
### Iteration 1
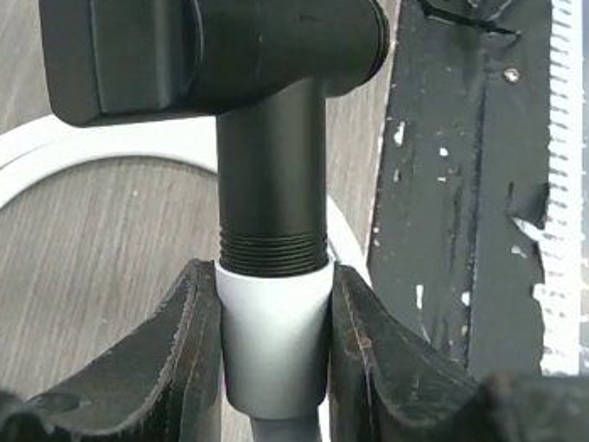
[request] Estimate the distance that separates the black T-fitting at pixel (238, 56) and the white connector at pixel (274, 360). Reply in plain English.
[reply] A straight line from the black T-fitting at pixel (238, 56) to the white connector at pixel (274, 360) would be 2.1 in long.

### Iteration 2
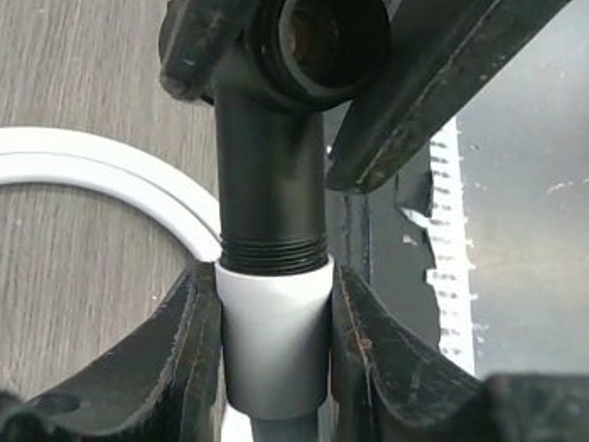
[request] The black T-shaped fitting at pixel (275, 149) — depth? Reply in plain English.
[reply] Seen from the camera, the black T-shaped fitting at pixel (275, 149) lies at a depth of 4.4 in.

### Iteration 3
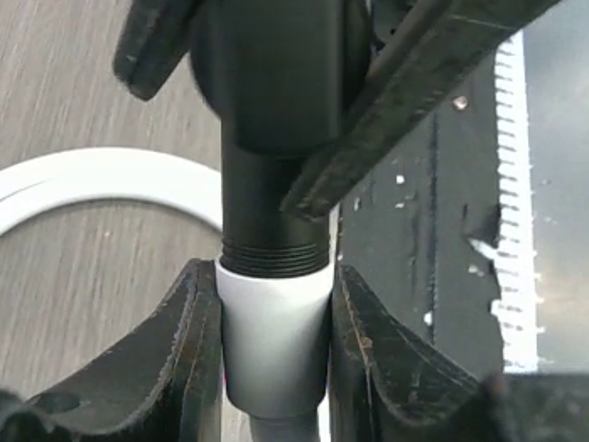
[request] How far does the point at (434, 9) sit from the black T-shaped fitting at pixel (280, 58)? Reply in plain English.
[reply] The straight-line distance between the black T-shaped fitting at pixel (280, 58) and the point at (434, 9) is 0.7 in.
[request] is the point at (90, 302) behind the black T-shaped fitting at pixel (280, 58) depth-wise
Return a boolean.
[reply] true
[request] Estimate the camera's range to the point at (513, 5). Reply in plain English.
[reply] The z-distance from the camera to the point at (513, 5) is 3.0 in.
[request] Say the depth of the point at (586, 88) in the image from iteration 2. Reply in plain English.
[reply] The camera is separated from the point at (586, 88) in the image from iteration 2 by 19.4 in.

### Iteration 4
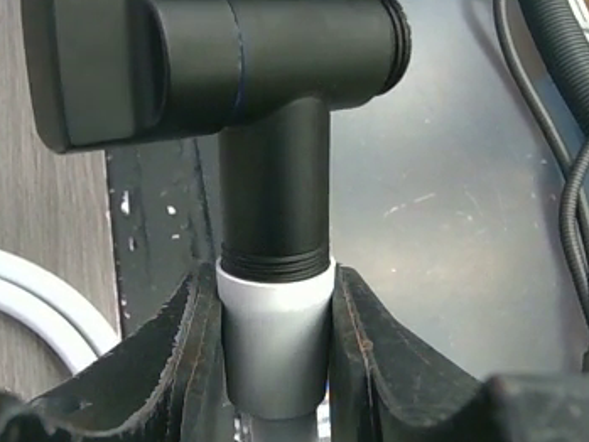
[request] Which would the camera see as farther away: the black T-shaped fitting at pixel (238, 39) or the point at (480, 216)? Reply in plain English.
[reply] Seen from the camera, of the black T-shaped fitting at pixel (238, 39) and the point at (480, 216) the further one is the point at (480, 216).
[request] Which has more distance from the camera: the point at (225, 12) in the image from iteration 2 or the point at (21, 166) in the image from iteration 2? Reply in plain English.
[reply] Out of the point at (21, 166) in the image from iteration 2 and the point at (225, 12) in the image from iteration 2, the one further from the camera is the point at (21, 166) in the image from iteration 2.
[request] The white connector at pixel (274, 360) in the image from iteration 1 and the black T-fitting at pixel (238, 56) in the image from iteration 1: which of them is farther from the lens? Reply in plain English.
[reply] Given the white connector at pixel (274, 360) in the image from iteration 1 and the black T-fitting at pixel (238, 56) in the image from iteration 1, the farther one from the lens is the white connector.

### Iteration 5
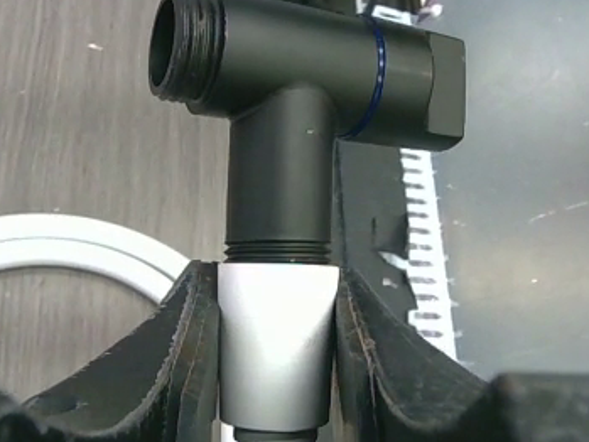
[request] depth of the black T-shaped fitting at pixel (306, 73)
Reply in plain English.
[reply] The black T-shaped fitting at pixel (306, 73) is at a depth of 4.6 in.

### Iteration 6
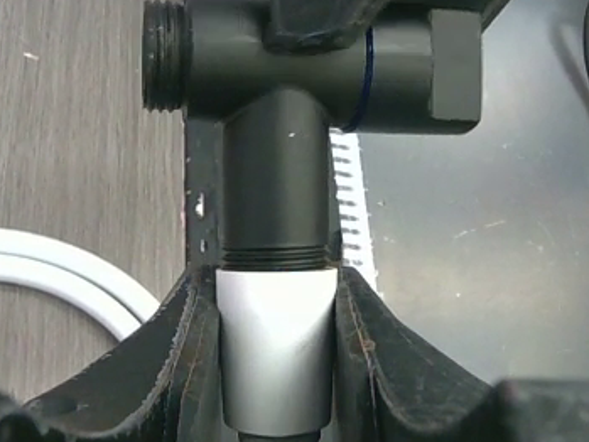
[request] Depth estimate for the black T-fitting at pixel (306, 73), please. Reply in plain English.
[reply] From the viewpoint of this photo, the black T-fitting at pixel (306, 73) is 4.6 in away.
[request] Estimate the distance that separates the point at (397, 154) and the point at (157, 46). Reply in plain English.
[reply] The Euclidean distance from the point at (397, 154) to the point at (157, 46) measures 15.5 in.
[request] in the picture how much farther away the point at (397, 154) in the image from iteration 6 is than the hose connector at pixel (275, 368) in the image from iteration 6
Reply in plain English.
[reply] Depth-wise, the point at (397, 154) in the image from iteration 6 exceeds the hose connector at pixel (275, 368) in the image from iteration 6 by 14.7 in.
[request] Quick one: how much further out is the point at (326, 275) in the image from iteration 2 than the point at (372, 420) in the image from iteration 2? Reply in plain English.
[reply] The depth offset of the point at (326, 275) in the image from iteration 2 relative to the point at (372, 420) in the image from iteration 2 is 1.9 in.
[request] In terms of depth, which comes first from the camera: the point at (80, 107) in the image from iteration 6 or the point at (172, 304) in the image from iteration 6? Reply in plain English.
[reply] When the point at (80, 107) in the image from iteration 6 and the point at (172, 304) in the image from iteration 6 are compared by distance to the camera, the closer is the point at (172, 304) in the image from iteration 6.
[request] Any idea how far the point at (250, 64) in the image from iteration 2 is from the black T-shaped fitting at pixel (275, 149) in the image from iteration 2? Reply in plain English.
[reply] Taking depth into account, the point at (250, 64) in the image from iteration 2 and the black T-shaped fitting at pixel (275, 149) in the image from iteration 2 are 0.6 in apart.
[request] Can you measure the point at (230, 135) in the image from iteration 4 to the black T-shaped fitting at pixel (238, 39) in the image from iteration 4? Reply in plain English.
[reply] The actual distance between the point at (230, 135) in the image from iteration 4 and the black T-shaped fitting at pixel (238, 39) in the image from iteration 4 is close to 0.8 in.
